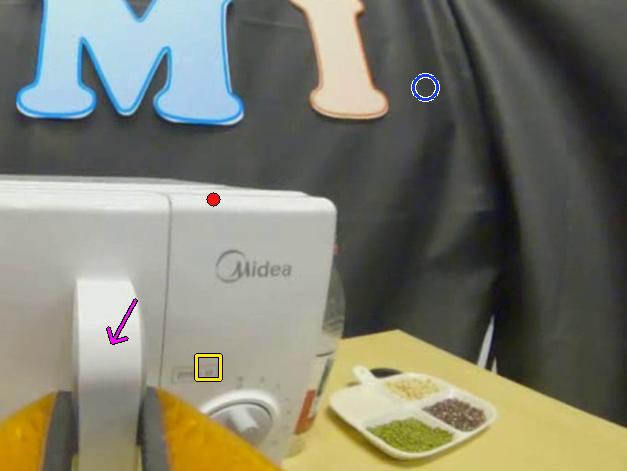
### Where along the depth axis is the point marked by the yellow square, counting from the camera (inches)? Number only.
7.0

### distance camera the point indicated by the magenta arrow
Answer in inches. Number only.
5.1

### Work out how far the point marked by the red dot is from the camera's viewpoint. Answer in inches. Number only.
6.7

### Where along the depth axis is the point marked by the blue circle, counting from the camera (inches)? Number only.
35.6

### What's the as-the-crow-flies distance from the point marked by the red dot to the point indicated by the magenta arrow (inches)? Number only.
2.9

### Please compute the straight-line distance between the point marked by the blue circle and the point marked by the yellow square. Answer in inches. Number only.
35.0

